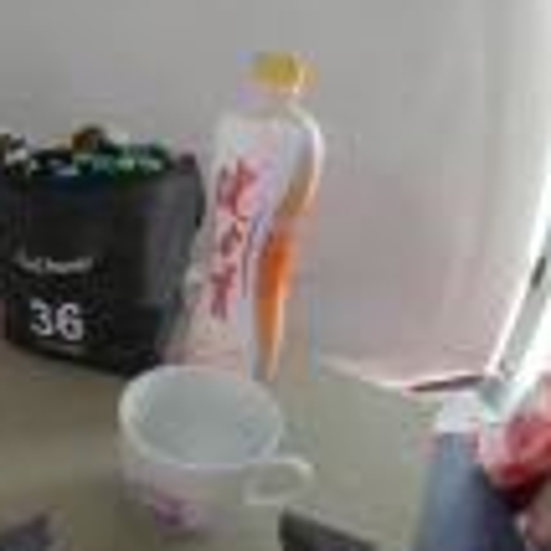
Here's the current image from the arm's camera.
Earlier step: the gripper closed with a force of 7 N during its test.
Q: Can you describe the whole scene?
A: A white cup with a colorful print stands at the front of a grey-beige surface, with a bottle and a black case full of markers behind it. A pale wall or curtain fills the background, and something red and crinkled is at the right edge. The dark tips of a gripper show at the bottom of the view.
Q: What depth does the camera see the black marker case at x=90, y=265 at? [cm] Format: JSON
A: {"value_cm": 27.3}
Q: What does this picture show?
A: A white cup, a drink bottle with a yellow cap and a black case of colorful markers sit on a greyish surface, with gripper tips at the bottom edge.
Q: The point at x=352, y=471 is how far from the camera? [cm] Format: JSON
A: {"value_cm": 28.1}
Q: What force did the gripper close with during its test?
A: The gripper closed with a force of 7 N.
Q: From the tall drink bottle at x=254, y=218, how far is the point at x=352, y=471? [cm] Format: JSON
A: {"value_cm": 17.6}
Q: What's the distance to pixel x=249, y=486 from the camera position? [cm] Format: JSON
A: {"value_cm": 19.3}
